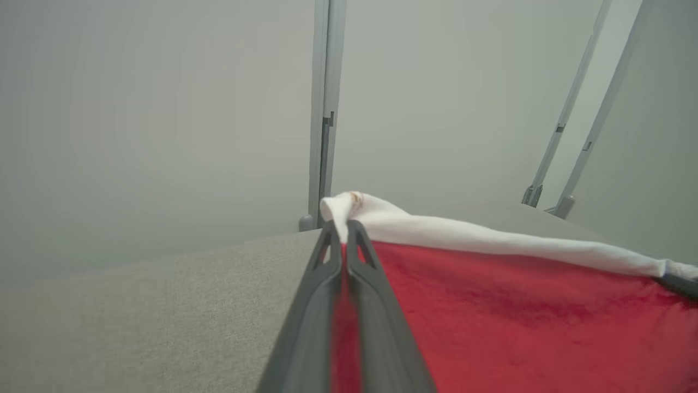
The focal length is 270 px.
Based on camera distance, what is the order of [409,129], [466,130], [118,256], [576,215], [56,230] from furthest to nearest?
[576,215]
[466,130]
[409,129]
[118,256]
[56,230]

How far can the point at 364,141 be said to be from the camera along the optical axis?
0.709 meters

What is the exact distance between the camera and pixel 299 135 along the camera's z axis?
2.012 feet

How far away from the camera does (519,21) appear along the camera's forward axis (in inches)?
30.39

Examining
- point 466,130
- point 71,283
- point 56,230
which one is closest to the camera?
point 71,283

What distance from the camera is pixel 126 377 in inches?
7.24

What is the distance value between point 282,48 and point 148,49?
0.229 meters

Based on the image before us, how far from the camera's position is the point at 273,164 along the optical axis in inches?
24.05

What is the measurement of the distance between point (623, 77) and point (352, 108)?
1.039m

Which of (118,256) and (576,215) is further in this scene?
(576,215)

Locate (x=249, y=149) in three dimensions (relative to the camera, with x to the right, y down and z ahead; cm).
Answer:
(-21.5, -12.9, 57.2)

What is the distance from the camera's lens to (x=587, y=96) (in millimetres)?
1014

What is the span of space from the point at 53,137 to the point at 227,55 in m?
0.316

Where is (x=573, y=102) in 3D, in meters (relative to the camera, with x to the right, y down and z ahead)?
(0.907, -0.435, 1.051)

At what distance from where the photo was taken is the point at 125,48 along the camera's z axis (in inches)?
16.25

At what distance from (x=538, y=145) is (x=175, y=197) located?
127.1 centimetres

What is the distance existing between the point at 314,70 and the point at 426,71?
0.317 m

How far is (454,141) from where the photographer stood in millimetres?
856

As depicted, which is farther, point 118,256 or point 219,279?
point 118,256

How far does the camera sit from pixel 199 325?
23.2 centimetres

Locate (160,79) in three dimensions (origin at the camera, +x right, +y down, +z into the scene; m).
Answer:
(-0.329, -0.226, 0.452)

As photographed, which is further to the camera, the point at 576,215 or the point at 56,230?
the point at 576,215

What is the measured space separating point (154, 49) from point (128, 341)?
460 mm
